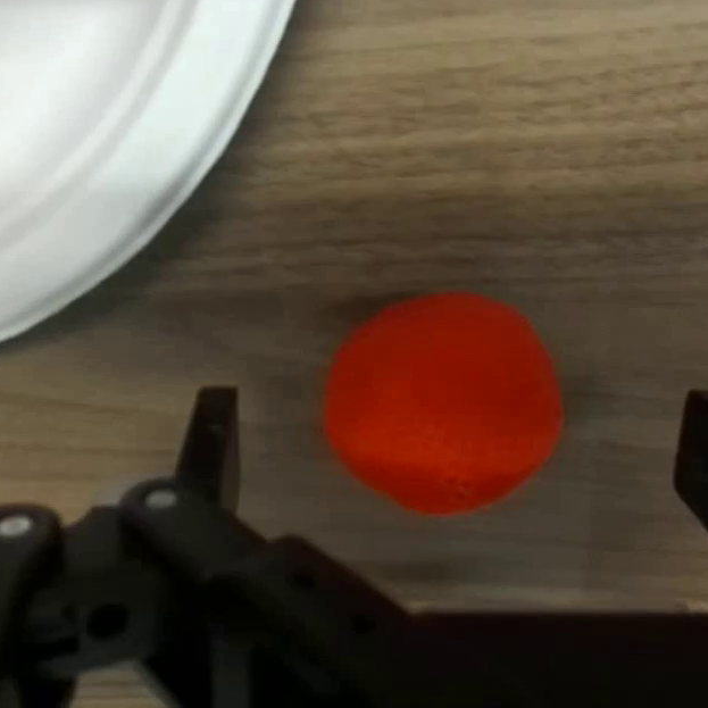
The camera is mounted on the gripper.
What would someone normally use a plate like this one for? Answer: A plate is normally used for holding or serving food.
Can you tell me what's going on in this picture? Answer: A bright orange-red round object sits on a wood-grain surface between the dark fingers of a gripper, with part of a white plate in the upper left corner.
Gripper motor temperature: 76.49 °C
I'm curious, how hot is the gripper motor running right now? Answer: The gripper motor is at 76.49 °C.
